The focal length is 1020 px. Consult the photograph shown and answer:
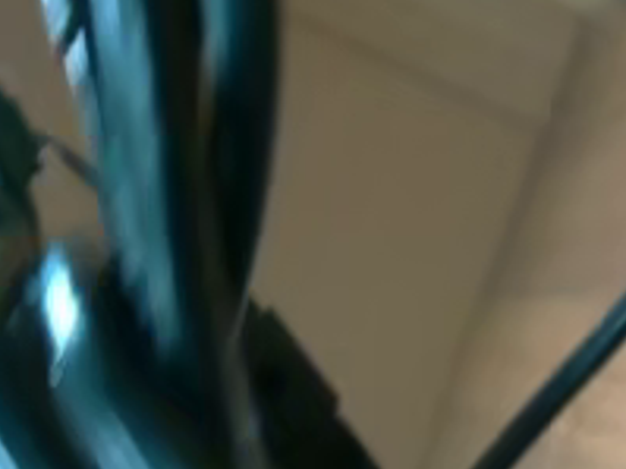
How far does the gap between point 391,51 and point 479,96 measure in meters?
0.089

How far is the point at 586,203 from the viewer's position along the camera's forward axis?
2.563ft

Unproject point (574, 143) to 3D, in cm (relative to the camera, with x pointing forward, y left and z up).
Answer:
(85.0, -21.8, 7.5)

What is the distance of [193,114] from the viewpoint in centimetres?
7.5

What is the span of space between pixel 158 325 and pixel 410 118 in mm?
853

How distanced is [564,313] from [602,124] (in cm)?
16.4

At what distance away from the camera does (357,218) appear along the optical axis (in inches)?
36.05

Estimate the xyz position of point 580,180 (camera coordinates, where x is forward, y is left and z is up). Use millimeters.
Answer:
(804, -211, 41)

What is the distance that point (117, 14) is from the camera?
73mm

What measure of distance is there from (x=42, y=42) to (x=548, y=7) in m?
0.449

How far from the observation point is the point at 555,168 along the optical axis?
0.867 meters

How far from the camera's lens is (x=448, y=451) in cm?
85.3

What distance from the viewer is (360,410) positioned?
35.78 inches

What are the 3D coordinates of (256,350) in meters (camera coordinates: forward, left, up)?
(0.222, 0.012, -0.026)

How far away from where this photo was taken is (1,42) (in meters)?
0.897

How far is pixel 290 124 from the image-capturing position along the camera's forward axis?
91.3 cm

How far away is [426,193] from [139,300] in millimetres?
849

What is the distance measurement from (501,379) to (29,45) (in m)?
0.492
